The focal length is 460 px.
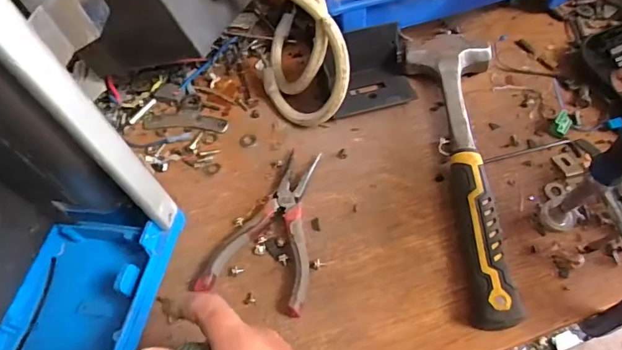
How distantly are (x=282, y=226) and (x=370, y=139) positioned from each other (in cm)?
12.8

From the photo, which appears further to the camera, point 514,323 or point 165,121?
point 165,121

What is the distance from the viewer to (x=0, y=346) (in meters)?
0.361

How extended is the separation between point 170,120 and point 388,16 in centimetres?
26.4

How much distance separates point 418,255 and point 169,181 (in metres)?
0.240

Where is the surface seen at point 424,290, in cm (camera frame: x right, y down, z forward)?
(9.3, 9.5, 37.3)

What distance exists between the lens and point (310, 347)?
1.218 feet

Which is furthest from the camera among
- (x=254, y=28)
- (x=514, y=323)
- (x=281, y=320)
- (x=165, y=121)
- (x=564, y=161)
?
(x=254, y=28)

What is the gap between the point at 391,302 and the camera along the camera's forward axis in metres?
0.372

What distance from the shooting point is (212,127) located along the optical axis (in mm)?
483

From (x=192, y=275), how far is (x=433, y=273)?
0.666ft

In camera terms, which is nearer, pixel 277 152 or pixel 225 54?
pixel 277 152

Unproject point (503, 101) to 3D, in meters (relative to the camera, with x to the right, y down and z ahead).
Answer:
(0.207, -0.079, 0.475)

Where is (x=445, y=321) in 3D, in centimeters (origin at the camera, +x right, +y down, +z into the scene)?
(10.6, 11.4, 35.5)

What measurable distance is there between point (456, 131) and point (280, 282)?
0.216 m

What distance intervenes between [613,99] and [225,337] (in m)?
0.424

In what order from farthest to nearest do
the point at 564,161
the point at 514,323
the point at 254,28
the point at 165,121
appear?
1. the point at 254,28
2. the point at 165,121
3. the point at 564,161
4. the point at 514,323

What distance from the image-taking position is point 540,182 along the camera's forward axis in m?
0.414

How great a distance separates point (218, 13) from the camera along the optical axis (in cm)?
41.5

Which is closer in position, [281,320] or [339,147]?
[281,320]

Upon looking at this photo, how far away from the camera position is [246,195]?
0.442 metres

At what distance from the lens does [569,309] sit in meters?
0.361

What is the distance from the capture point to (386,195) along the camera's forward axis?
433 mm
